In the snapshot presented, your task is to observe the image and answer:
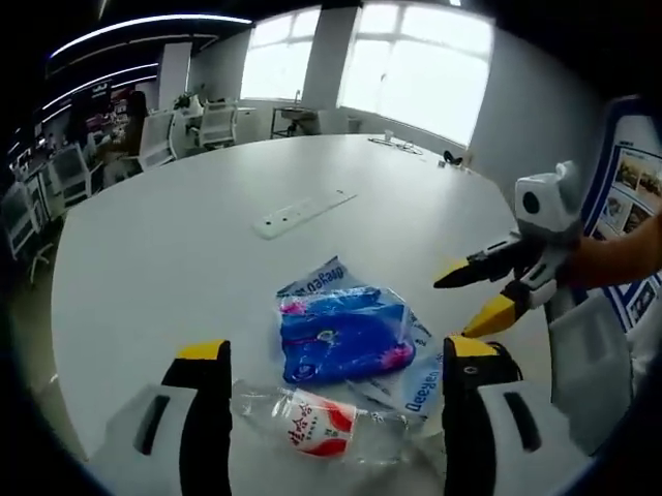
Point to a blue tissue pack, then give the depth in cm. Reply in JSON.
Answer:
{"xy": [344, 336], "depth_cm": 20.1}

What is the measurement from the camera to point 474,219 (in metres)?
0.610

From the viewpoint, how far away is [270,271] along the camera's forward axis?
292mm

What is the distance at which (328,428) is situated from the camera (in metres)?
0.110

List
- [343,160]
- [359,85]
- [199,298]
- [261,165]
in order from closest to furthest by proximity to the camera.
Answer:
[199,298] → [261,165] → [343,160] → [359,85]

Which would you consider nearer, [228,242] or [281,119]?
[228,242]

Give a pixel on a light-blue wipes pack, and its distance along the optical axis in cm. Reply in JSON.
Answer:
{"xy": [422, 380], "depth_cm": 18.5}

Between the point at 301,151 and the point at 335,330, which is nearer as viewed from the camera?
the point at 335,330

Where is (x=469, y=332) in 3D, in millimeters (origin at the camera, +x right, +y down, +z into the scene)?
(104, 68, 140)

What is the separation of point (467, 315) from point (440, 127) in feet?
7.856

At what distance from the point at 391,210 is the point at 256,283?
370 mm

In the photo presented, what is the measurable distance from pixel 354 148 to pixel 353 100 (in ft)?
6.293

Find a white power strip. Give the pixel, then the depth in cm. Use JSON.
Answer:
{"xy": [308, 209], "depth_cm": 44.7}

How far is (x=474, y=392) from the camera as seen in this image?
55 mm

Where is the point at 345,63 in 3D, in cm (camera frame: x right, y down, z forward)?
(11.4, -232.3, 205.3)

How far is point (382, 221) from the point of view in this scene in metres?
0.461

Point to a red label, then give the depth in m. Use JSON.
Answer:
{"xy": [310, 426], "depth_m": 0.110}

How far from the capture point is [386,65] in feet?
6.196

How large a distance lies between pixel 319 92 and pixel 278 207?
284.7 cm

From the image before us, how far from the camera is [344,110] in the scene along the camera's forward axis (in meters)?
2.440

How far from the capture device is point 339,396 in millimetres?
171

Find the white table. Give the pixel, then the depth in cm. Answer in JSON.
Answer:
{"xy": [155, 258], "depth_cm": 25.4}
